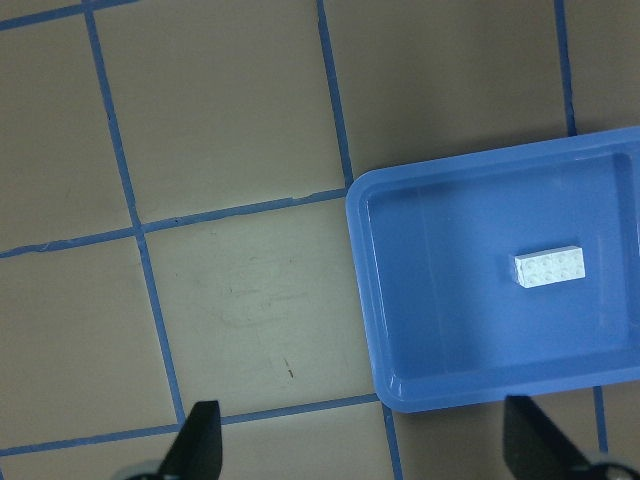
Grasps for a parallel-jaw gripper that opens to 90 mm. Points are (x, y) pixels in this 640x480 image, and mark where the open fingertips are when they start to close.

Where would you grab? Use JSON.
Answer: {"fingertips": [[541, 240], [548, 288]]}

